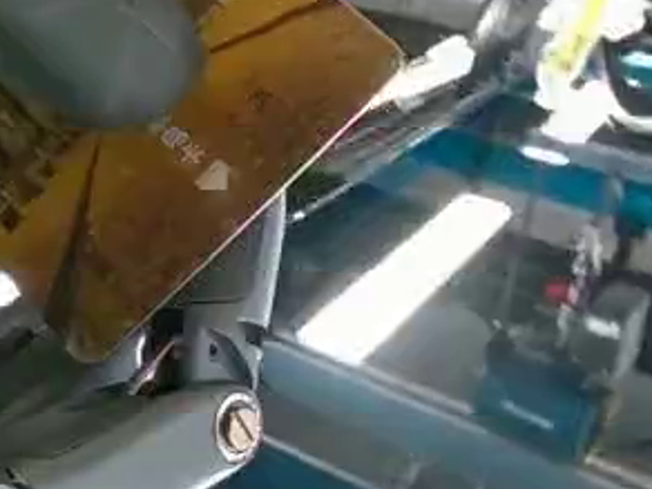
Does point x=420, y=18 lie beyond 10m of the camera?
no

